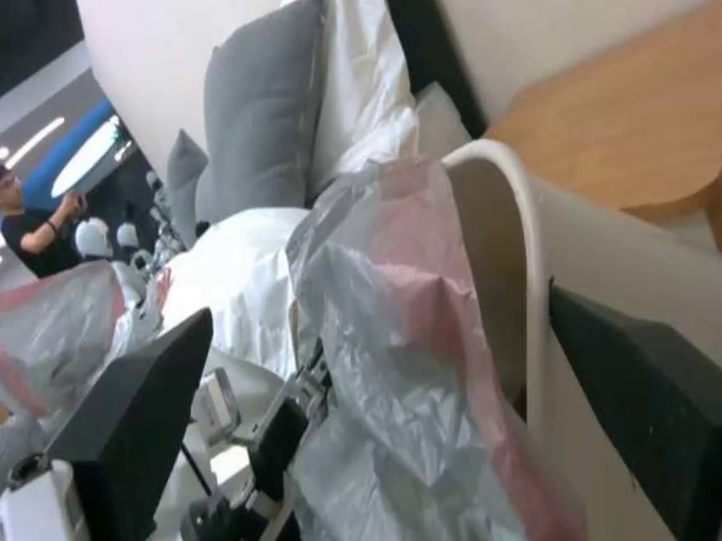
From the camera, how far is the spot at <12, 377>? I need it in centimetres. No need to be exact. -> 62 centimetres
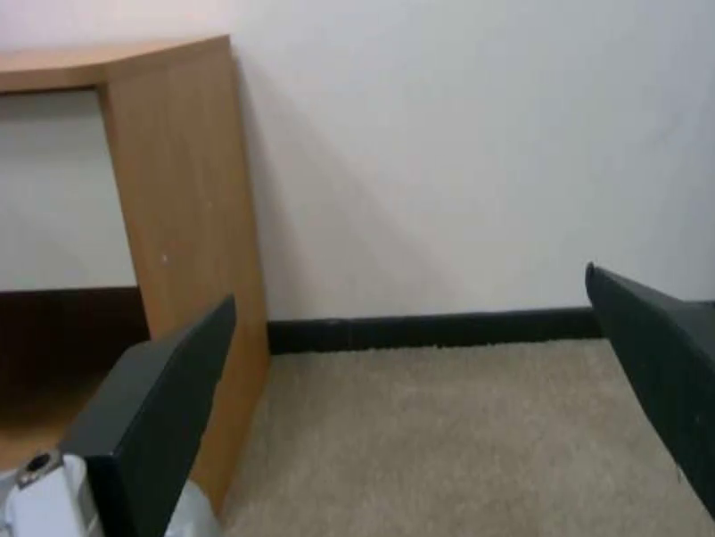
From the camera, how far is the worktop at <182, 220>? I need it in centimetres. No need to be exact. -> 51 centimetres
